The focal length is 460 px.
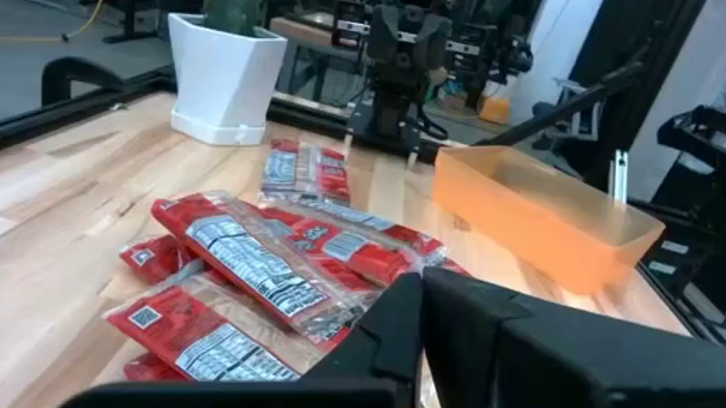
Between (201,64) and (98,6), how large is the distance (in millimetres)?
4570

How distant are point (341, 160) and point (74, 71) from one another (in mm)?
380

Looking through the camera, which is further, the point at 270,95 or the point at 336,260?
the point at 270,95

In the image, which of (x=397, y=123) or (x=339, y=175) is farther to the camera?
(x=397, y=123)

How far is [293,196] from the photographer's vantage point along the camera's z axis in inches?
19.72

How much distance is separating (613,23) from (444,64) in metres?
3.882

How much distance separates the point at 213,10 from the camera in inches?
22.78

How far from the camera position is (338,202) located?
515 mm

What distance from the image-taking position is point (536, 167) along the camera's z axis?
2.292ft

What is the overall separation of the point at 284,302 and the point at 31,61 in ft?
12.894

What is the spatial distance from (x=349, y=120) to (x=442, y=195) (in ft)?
0.832

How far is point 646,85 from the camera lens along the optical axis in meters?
0.712

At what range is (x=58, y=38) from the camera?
3685mm

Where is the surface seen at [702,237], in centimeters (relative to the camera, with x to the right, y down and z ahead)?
(62.0, 6.2, 80.7)

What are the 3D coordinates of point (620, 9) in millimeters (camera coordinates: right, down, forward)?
(2098, -1586, 3648)

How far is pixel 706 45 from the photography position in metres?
2.567

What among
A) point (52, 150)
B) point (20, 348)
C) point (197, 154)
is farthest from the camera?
point (197, 154)

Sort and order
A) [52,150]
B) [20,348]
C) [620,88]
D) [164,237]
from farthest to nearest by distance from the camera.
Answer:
1. [620,88]
2. [52,150]
3. [164,237]
4. [20,348]

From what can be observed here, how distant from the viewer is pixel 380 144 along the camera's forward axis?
74.3 cm

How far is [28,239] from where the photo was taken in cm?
35.4

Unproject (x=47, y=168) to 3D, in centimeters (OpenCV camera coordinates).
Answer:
(-30.8, -3.4, 45.2)

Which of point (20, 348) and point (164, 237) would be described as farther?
point (164, 237)

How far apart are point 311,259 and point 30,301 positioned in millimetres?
187
